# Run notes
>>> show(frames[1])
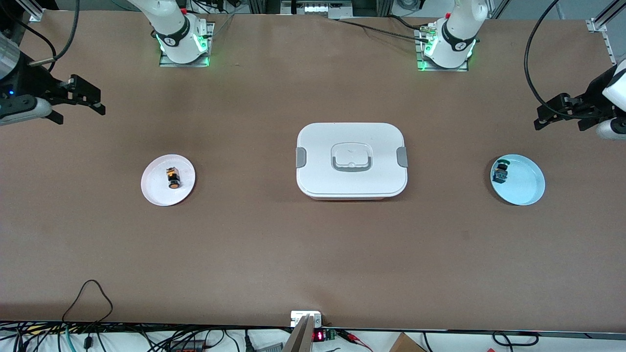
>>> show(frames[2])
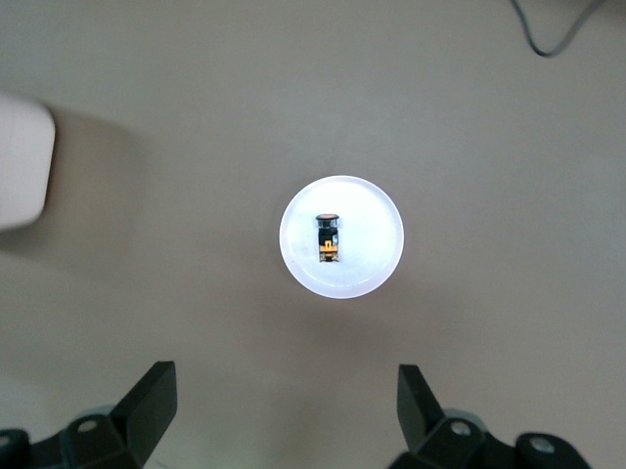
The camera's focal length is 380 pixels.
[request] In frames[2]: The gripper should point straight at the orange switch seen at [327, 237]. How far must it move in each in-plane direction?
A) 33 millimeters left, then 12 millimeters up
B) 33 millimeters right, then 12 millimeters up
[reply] B)
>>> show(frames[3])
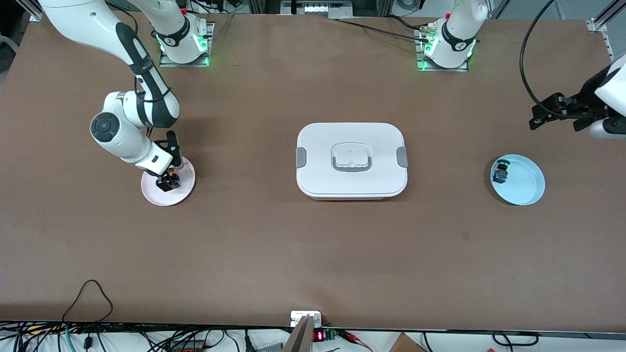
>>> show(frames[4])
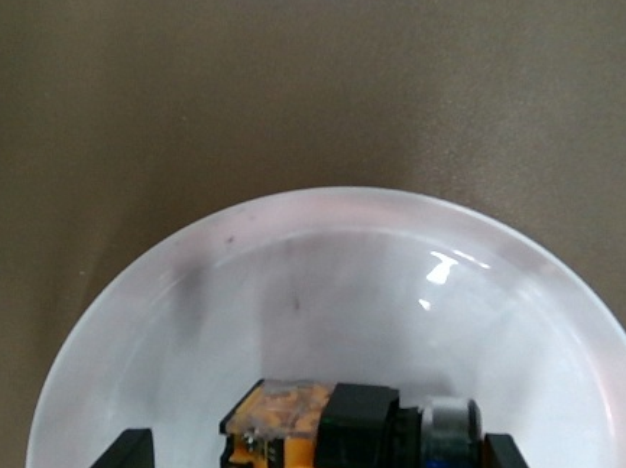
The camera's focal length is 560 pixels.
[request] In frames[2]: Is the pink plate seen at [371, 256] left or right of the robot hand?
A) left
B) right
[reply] B)
